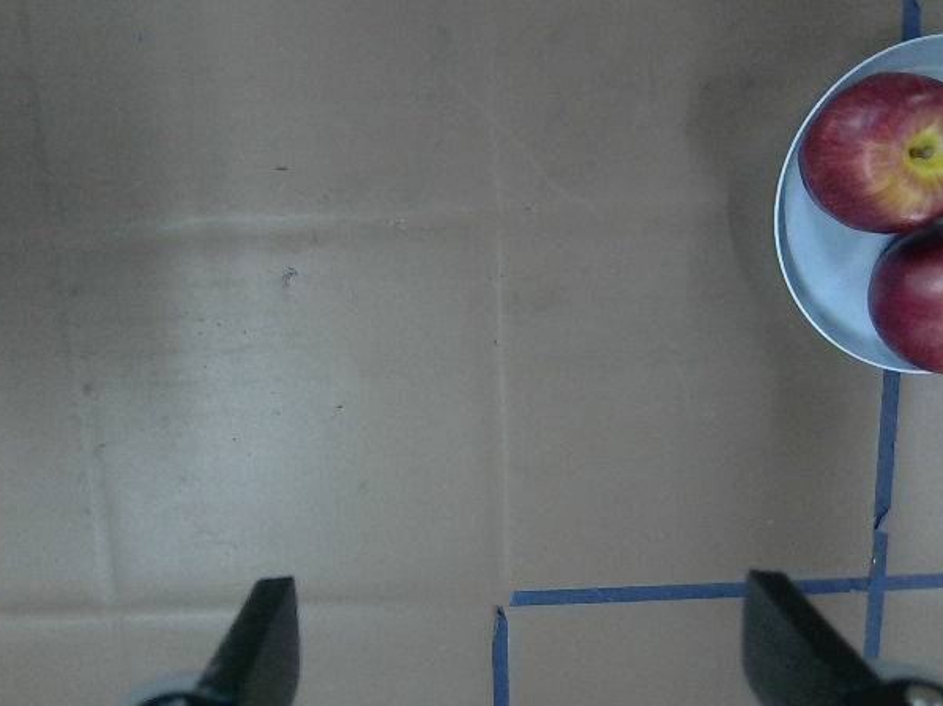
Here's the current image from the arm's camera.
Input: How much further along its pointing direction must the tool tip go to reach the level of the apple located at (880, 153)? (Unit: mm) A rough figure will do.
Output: 195 millimetres
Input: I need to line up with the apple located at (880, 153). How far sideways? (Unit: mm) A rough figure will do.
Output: right: 185 millimetres
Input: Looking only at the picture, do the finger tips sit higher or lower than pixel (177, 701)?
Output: higher
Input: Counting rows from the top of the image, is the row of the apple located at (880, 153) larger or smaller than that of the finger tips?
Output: smaller
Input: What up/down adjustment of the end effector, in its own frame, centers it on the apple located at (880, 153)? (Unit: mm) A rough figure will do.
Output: up: 123 millimetres
